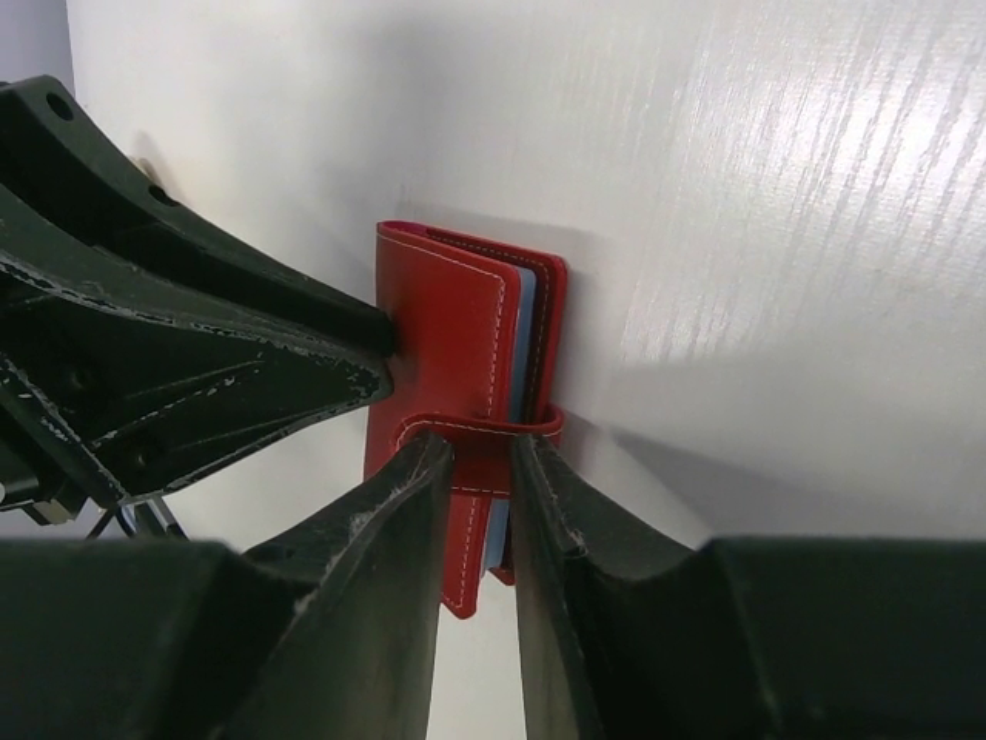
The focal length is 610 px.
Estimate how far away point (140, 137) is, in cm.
37.8
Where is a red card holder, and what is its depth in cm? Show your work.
Pixel: (447, 284)
Opposite edges: (455, 614), (475, 238)
Size in pixels = √((475 - 455)² + (614 - 238)²) = 377 px
Real size ≈ 10.9 cm
Distance = focal length × real size / size in pixels = 610 × 10.9 / 377 = 17.6 cm
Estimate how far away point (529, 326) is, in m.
0.154
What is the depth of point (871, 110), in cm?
10.7
